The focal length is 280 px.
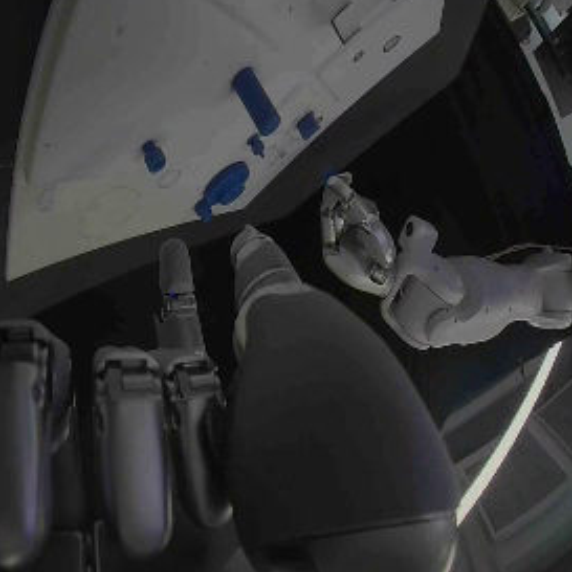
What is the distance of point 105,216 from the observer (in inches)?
8.44

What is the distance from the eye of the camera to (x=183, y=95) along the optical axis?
0.150m

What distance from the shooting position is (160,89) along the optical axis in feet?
0.434

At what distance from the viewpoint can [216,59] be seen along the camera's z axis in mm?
144

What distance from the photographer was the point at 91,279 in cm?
29.8

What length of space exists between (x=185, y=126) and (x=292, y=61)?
0.102 metres

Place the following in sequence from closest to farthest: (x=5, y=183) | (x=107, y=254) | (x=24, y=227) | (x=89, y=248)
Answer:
(x=5, y=183), (x=24, y=227), (x=89, y=248), (x=107, y=254)

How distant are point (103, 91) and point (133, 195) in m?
0.126

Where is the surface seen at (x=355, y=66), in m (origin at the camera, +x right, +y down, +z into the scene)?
(0.079, -0.188, 0.269)

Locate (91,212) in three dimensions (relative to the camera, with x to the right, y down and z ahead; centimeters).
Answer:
(-15.7, -5.3, 19.2)

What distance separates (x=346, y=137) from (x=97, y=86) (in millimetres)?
503

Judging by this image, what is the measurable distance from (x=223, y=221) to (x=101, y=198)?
1.019 ft

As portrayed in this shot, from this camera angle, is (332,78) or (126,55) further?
(332,78)

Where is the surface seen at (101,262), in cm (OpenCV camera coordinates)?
(-21.7, -2.7, 28.7)

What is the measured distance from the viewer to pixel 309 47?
207 mm

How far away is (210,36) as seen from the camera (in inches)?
4.98

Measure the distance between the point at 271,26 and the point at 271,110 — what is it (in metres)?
0.050

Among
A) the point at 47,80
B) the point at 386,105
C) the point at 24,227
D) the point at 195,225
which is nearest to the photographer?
the point at 47,80

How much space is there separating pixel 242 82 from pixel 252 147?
0.396 feet

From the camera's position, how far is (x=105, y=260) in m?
0.291

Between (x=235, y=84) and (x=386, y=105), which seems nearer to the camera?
(x=235, y=84)

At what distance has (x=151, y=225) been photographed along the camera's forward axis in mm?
298

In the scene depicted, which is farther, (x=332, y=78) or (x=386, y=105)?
(x=386, y=105)
